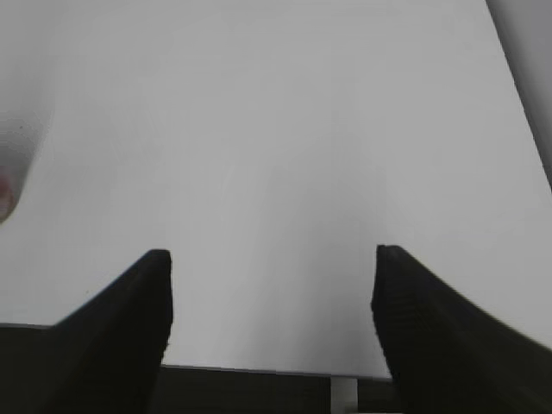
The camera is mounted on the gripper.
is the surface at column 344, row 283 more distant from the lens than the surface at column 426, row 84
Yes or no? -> No.
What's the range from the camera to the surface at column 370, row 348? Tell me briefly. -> Along the camera's viewing axis, the surface at column 370, row 348 is 341mm out.
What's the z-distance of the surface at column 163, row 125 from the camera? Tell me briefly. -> The estimated depth of the surface at column 163, row 125 from the camera is 452mm.
